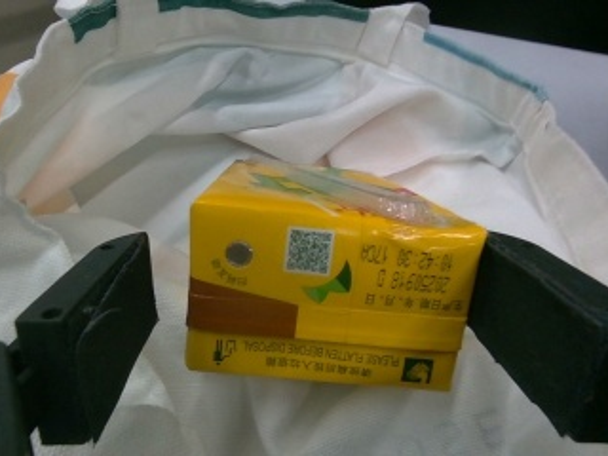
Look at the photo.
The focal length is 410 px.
**How far back from the lens is pixel (152, 401)? [cm] Number only.**
8.6

**What's nearer the camera in this picture, the white tote bag at (247, 122) or the yellow juice carton at (333, 276)?**
yellow juice carton

**Estimate, in the real 3D scene, the distance from the yellow juice carton at (333, 276) to the white tote bag at (247, 122). [cm] Number only.**
17.9

**Which one is less deep in the scene, pixel (358, 257) or pixel (67, 23)?**
pixel (358, 257)

**i need the depth for pixel (373, 67)
[cm] Number only.**
24.8

